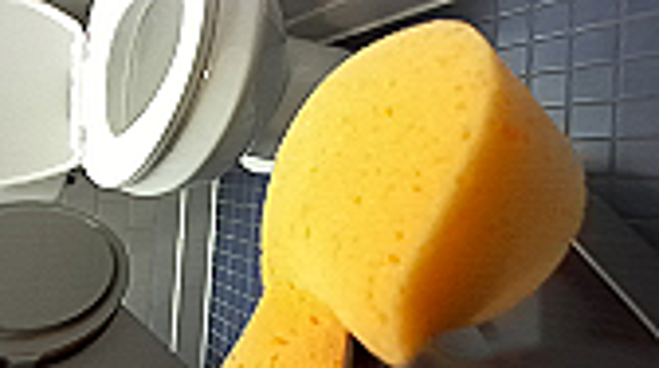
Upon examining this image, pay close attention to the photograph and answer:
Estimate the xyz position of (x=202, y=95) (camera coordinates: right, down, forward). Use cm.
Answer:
(-12.7, -9.8, 36.7)

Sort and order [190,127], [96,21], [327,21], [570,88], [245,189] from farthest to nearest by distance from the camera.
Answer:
[245,189]
[327,21]
[96,21]
[570,88]
[190,127]

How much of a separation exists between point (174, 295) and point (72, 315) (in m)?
0.92

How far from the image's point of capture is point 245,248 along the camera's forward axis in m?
1.01

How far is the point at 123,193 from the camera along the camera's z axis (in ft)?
3.18

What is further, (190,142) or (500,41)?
(500,41)

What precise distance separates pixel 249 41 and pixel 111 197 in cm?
80.1

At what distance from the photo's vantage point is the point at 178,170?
0.45 m

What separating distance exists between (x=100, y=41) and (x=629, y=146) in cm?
82.9

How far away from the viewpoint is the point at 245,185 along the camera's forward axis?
1.02m

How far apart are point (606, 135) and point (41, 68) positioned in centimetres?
91.2

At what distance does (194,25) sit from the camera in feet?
1.10

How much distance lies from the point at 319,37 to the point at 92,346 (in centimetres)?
75.1

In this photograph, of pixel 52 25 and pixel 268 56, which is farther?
pixel 52 25

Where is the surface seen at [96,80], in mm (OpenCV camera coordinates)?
(-398, -191, 606)

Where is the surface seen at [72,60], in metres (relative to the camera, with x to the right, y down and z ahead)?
(-0.464, -0.237, 0.637)

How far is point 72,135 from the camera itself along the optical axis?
2.042 ft

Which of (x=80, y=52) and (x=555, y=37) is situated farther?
(x=80, y=52)

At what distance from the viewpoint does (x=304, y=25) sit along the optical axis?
0.78 m

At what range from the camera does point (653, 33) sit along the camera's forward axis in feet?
1.40

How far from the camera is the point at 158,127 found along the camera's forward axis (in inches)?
15.40

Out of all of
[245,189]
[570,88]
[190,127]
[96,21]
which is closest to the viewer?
[190,127]

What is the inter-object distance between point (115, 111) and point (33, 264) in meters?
0.43
